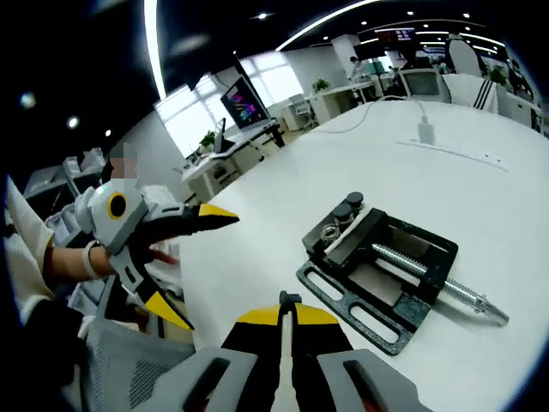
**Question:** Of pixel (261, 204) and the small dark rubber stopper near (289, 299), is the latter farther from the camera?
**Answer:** no

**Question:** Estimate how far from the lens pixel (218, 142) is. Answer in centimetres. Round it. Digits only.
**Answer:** 75

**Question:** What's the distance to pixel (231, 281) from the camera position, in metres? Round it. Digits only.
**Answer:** 0.26

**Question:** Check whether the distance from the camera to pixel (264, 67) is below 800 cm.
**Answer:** yes

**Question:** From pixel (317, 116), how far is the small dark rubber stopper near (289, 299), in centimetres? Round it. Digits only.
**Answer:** 407

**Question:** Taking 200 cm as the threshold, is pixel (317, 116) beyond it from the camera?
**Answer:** yes

